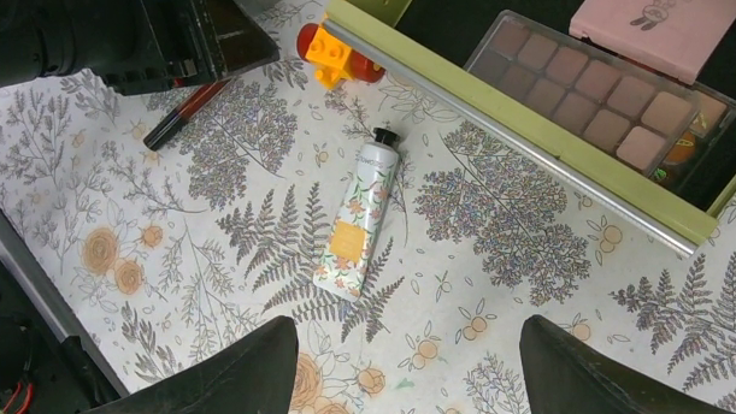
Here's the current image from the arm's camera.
If you pan a magnifier upward starting at the photo's bottom edge, which of the pink compact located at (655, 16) or the eyeshadow palette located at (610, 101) does it pass over first? the eyeshadow palette
If a marble started at the eyeshadow palette and rolled straight toward the left edge of the photo, would it cross the photo's centre line? yes
